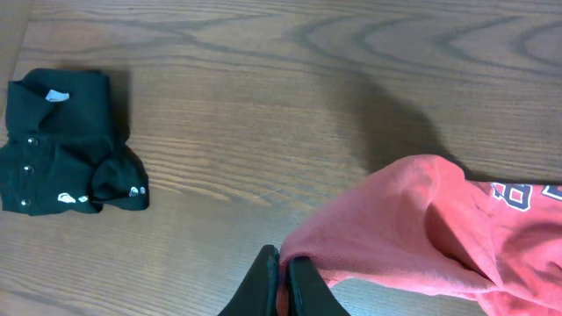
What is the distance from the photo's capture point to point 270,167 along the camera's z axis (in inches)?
15.76

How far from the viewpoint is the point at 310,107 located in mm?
404

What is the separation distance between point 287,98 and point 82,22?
41.0 centimetres

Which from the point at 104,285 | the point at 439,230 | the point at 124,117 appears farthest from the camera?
the point at 124,117

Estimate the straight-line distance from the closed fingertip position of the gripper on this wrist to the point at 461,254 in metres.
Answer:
0.29

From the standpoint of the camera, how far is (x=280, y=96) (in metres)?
0.41

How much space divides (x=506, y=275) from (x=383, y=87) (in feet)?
0.85

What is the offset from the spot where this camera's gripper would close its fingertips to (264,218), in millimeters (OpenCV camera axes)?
(-24, 48, 295)

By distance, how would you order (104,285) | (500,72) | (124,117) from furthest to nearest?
(124,117) → (104,285) → (500,72)

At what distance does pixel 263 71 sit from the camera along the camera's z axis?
42.7 cm

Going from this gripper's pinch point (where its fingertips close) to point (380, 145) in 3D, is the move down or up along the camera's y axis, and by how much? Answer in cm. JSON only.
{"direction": "up", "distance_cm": 5.1}

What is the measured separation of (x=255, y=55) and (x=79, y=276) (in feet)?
1.39

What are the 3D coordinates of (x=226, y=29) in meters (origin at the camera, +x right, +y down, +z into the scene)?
(-0.090, -0.204, 0.450)

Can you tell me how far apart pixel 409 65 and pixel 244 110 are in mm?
239

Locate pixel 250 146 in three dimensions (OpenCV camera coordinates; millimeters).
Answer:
(-46, -17, 410)

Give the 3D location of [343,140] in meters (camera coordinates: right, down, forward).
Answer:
(0.082, -0.025, 0.388)

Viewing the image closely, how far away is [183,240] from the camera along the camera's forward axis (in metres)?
0.41

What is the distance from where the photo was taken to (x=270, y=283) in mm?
67

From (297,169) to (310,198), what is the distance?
0.142ft

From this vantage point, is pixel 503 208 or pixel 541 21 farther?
pixel 541 21

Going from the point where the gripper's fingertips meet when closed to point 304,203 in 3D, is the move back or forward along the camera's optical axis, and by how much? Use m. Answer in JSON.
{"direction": "forward", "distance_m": 0.288}

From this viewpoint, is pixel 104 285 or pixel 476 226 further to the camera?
pixel 104 285

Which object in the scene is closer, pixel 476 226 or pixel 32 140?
pixel 476 226

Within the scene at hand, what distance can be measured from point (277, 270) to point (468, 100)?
1.284 feet

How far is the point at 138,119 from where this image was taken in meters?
0.45

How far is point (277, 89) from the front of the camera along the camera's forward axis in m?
0.42

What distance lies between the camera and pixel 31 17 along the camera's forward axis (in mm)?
529
